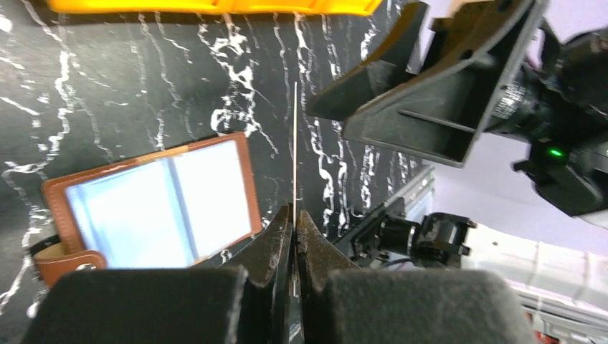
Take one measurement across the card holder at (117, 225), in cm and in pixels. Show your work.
Real size: about 16.6 cm
Edge pixels: (40, 242), (255, 188)
Size in pixels = sqrt((255 - 40)^2 + (242 - 188)^2) = 222 px
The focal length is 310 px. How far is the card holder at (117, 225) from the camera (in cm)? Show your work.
Depth = focal length * real size / size in pixels = 310 * 16.6 / 222 = 23.2 cm
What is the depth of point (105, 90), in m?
0.210
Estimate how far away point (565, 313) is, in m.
0.629
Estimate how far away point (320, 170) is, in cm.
41.2
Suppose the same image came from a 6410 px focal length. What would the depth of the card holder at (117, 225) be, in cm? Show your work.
Depth = focal length * real size / size in pixels = 6410 * 16.6 / 222 = 479.3 cm
